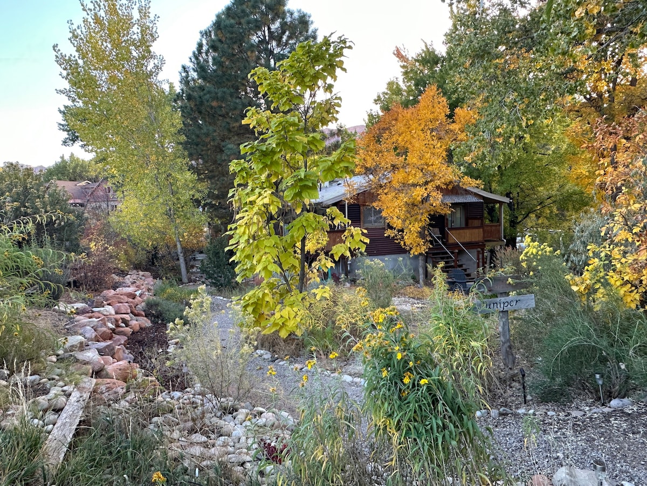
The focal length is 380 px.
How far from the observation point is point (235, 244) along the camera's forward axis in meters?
4.10

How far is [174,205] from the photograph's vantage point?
11.9 meters

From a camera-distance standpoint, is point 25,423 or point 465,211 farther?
point 465,211

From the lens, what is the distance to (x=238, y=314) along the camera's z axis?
473cm

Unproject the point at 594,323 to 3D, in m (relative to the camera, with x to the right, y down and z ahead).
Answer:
(2.61, 0.77, 3.67)

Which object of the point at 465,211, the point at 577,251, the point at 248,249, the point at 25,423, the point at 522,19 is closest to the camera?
the point at 25,423

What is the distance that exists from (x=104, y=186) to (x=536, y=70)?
23.8 metres

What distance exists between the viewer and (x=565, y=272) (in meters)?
5.03

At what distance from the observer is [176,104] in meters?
17.5

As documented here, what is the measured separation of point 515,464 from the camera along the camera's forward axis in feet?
8.30

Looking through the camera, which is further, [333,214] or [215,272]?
[215,272]

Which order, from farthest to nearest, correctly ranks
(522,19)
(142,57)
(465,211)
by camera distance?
1. (465,211)
2. (142,57)
3. (522,19)

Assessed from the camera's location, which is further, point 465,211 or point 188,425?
point 465,211

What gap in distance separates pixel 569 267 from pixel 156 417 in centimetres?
602

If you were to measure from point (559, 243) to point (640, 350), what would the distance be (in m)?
5.33

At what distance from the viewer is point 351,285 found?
35.3ft

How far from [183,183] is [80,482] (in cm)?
1096

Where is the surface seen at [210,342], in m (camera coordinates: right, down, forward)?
(-1.27, 1.12, 4.29)

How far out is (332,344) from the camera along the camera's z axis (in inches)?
219

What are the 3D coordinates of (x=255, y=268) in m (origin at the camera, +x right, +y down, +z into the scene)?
(-0.65, 0.25, 3.69)

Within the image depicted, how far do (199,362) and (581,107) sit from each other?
42.3 ft

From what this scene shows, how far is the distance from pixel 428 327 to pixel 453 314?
0.61 m

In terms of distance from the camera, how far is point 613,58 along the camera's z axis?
625 cm
